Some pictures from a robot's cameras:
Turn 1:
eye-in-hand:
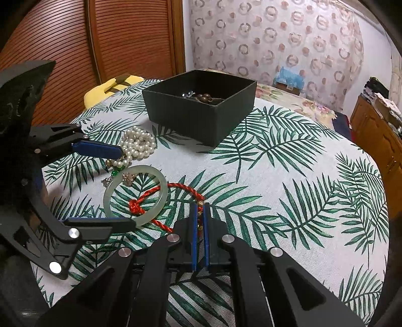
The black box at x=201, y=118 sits 164 mm from the camera.
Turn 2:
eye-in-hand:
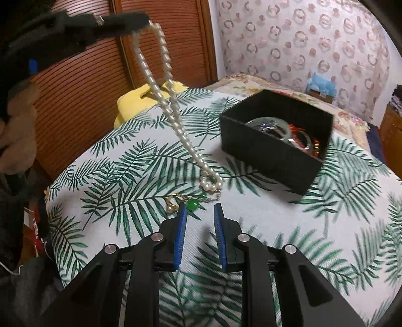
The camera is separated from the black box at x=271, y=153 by 148 mm.
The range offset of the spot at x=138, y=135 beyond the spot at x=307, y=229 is 158 mm.
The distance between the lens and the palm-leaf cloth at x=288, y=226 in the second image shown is 128 mm.
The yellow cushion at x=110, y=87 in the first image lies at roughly 577 mm from the camera.
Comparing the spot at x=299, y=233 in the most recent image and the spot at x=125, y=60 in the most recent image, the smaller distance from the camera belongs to the spot at x=299, y=233 in the most recent image.
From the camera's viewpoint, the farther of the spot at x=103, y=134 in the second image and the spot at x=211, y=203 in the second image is the spot at x=103, y=134 in the second image.
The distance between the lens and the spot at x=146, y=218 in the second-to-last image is 126 mm.
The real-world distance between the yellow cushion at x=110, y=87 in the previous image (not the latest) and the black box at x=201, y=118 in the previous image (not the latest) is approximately 685 mm.
